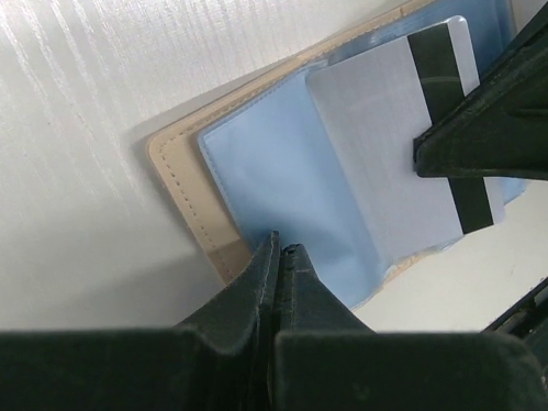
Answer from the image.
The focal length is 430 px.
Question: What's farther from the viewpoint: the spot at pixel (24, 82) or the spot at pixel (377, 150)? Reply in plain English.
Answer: Farther: the spot at pixel (377, 150)

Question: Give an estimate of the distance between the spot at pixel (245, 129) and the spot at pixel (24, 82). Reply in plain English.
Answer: Around 5.9 cm.

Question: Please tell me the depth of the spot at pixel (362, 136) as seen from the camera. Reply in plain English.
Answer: Close to 15.2 cm.

